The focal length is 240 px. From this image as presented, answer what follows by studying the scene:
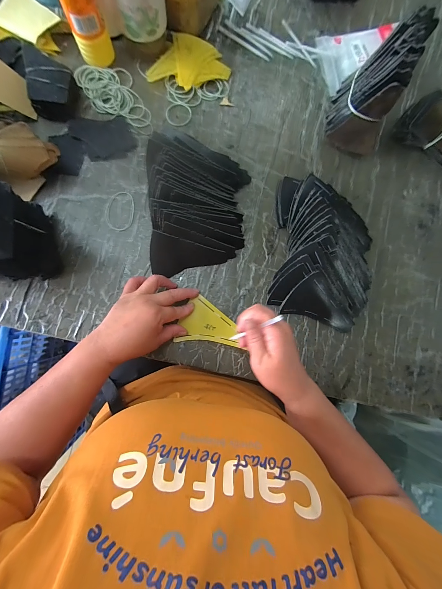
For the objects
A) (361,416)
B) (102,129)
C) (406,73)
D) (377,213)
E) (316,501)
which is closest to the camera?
(316,501)

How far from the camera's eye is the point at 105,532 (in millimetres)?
161

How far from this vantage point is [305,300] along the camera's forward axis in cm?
40.4

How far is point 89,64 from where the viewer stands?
1.354 feet

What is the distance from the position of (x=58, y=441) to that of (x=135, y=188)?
386 mm

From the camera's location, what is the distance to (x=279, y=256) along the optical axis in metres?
0.421

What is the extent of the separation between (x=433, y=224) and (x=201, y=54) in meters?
0.536

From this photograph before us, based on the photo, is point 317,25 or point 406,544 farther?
point 317,25

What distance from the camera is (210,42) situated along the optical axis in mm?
449

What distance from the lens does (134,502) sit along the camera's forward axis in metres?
0.179

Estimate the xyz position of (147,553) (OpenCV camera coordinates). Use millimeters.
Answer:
(-48, 170, 156)

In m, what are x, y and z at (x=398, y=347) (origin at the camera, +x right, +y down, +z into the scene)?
(0.313, 0.093, 0.422)

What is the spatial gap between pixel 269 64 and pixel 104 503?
0.678 metres

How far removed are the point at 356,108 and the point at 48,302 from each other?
58.0 centimetres

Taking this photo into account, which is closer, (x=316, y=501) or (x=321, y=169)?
(x=316, y=501)

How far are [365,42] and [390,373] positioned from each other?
61.1 cm

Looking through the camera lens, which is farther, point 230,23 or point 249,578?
point 230,23

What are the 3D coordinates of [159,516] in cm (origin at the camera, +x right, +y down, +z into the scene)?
(-4.5, 16.2, 17.5)

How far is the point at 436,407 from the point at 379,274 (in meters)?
0.251

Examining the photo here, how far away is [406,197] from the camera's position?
457mm

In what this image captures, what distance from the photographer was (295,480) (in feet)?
0.702

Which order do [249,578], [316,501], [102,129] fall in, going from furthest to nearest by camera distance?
1. [102,129]
2. [316,501]
3. [249,578]

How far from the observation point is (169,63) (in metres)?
0.419
